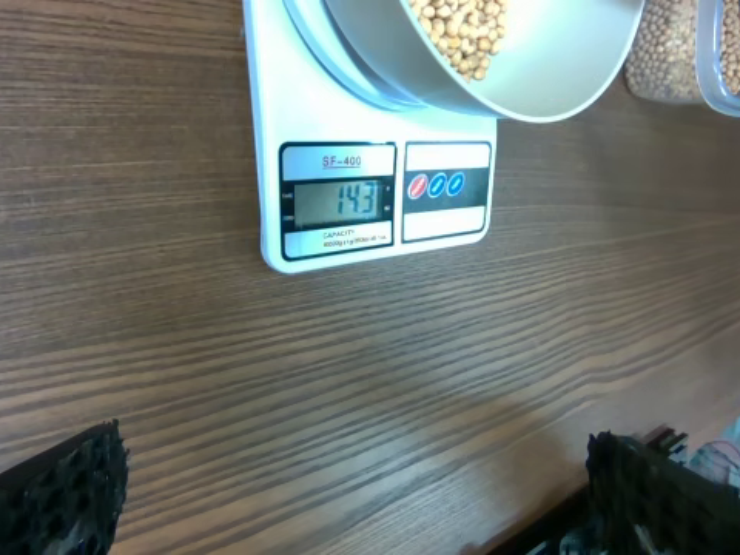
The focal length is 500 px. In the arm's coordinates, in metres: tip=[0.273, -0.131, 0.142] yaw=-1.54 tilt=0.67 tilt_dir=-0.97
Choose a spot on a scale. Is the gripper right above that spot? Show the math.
Scale: at (376, 161)
Going straight down, the gripper lands at: (171, 319)
Offset right in the picture ≈ 0.098 m
Offset up in the picture ≈ 0.076 m
Picture right, in the arm's axes = (cos(yaw), sin(yaw)) = (cos(-1.54), sin(-1.54)) = (0.031, -1.000)
Picture up, in the arm's axes = (-sin(yaw), cos(yaw)) = (1.000, 0.031)
Move = offset right × picture right + offset up × picture up = 0.098 × (0.031, -1.000) + 0.076 × (1.000, 0.031) = (0.079, -0.096) m
Goal = tip + move = (0.273, -0.131) + (0.079, -0.096) = (0.352, -0.227) m
Length of the move = √(0.079² + (-0.096)²) = 0.124 m
Lined up (within 0.02 m)? 0.124 ≥ 0.02, so no
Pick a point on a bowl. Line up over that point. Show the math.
Bowl: at (555, 68)
Going straight down, the gripper lands at: (171, 319)
Offset right in the picture ≈ 0.166 m
Offset up in the picture ≈ 0.120 m
Picture right, in the arm's axes = (cos(yaw), sin(yaw)) = (cos(-1.54), sin(-1.54)) = (0.031, -1.000)
Picture up, in the arm's axes = (-sin(yaw), cos(yaw)) = (1.000, 0.031)
Move = offset right × picture right + offset up × picture up = 0.166 × (0.031, -1.000) + 0.120 × (1.000, 0.031) = (0.125, -0.162) m
Goal = tip + move = (0.273, -0.131) + (0.125, -0.162) = (0.398, -0.293) m
Length of the move = √(0.125² + (-0.162)²) = 0.205 m
Already lined up (within 0.02 m)? 0.205 ≥ 0.02, so no
